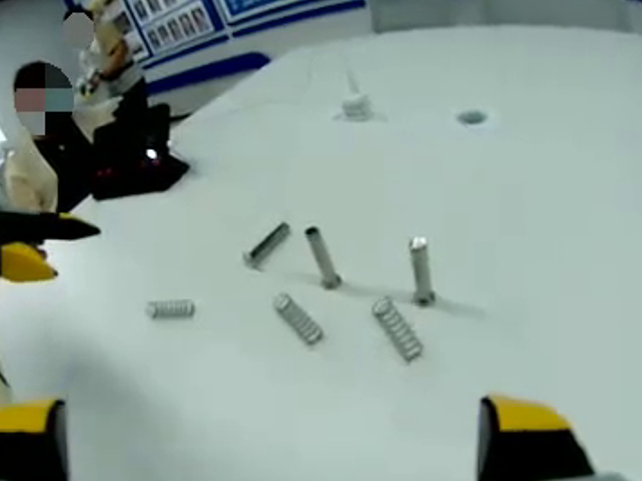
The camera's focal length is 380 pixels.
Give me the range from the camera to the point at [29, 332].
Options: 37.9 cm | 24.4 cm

37.9 cm

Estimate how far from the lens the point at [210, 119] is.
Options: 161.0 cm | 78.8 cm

78.8 cm

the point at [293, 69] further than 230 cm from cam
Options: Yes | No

No

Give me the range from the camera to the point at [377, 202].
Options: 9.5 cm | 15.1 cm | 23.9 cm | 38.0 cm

38.0 cm

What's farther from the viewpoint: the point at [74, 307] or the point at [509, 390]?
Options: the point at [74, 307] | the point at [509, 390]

the point at [74, 307]

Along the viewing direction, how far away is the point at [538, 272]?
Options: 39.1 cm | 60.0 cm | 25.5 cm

25.5 cm

